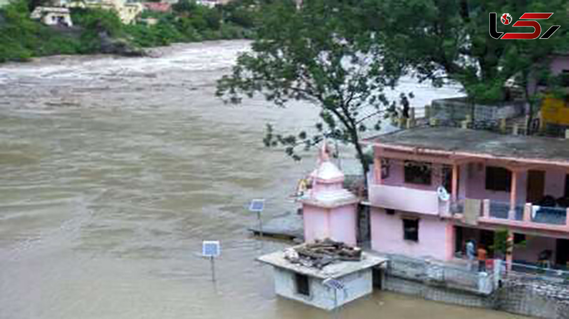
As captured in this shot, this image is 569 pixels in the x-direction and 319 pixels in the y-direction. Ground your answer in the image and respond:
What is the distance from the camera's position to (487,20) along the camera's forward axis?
26.0 metres

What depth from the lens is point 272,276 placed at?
24344mm

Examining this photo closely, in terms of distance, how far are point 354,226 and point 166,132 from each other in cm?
2770

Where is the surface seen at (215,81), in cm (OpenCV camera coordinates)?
(-622, -702, 7600)

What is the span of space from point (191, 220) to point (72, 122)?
1004 inches

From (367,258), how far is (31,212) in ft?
52.1

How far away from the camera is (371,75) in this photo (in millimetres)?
26594

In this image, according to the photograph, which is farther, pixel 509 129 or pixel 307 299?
pixel 509 129

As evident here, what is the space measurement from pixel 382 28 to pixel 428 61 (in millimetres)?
1957

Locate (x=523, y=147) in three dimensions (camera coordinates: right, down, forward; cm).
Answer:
(616, -31, 2191)

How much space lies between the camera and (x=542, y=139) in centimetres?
2327

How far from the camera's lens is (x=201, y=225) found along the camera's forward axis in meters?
30.2

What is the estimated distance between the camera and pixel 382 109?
53.0 m

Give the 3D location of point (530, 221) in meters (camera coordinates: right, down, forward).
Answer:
(6.06, 1.53, 20.95)

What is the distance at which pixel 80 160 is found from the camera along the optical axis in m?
42.2

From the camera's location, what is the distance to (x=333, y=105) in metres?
26.5

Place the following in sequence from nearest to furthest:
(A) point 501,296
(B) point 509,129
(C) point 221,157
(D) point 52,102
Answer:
1. (A) point 501,296
2. (B) point 509,129
3. (C) point 221,157
4. (D) point 52,102

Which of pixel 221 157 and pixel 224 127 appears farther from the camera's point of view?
pixel 224 127

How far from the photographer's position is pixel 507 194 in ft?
74.9

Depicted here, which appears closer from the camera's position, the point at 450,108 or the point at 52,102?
the point at 450,108

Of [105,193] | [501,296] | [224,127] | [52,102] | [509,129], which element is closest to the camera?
[501,296]

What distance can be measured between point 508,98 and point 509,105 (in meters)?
1.13

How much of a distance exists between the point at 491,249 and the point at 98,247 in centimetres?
1291
